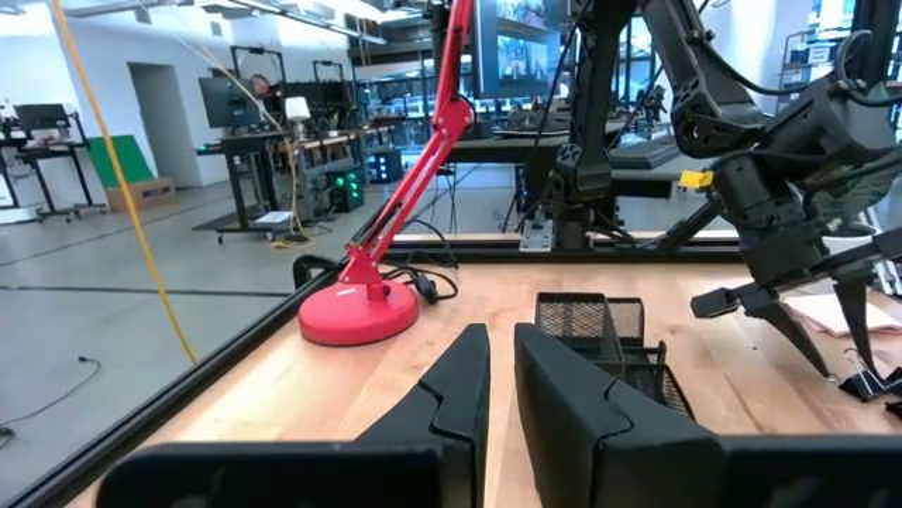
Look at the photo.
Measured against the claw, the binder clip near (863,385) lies right.
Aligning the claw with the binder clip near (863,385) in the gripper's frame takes 31.6 cm right and 16.4 cm down.
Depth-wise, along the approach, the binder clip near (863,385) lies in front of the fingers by 21.0 cm.
